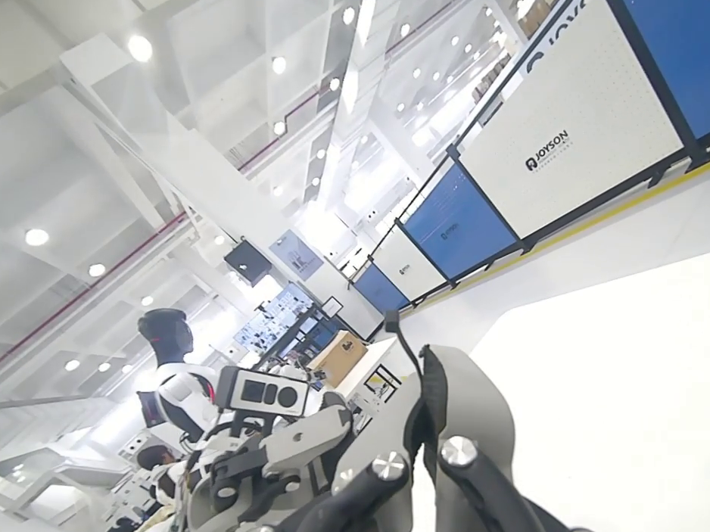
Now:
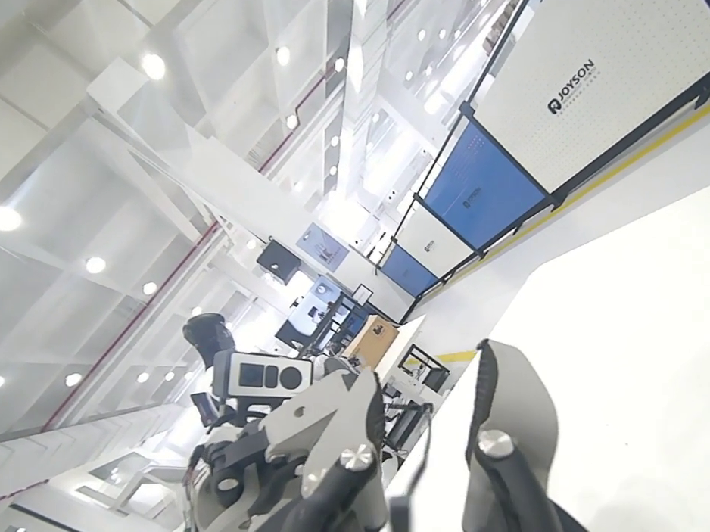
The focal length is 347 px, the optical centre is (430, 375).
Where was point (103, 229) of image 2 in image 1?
[52, 201]
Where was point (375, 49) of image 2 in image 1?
[371, 77]
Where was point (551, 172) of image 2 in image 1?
[523, 221]
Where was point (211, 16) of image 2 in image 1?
[210, 13]
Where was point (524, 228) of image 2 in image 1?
[494, 266]
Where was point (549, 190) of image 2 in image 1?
[521, 236]
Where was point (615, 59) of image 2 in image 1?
[586, 134]
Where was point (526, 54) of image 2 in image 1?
[511, 114]
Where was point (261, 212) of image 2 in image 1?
[235, 210]
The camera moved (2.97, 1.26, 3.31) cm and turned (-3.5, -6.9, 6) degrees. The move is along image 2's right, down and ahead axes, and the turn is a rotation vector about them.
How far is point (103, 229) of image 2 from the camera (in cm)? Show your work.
Same point in image 1: (52, 201)
Lens distortion: too large to triangulate
Estimated depth ≈ 372.8 cm
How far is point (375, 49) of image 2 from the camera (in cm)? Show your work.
Same point in image 1: (371, 77)
Lens distortion: small
Corrected for the turn = (371, 77) rotated by (3.5, 6.9, -6) degrees = (378, 50)
Parallax in x = 378 − 375 = 3 px, too small to triangulate
Estimated depth ≈ 461.2 cm
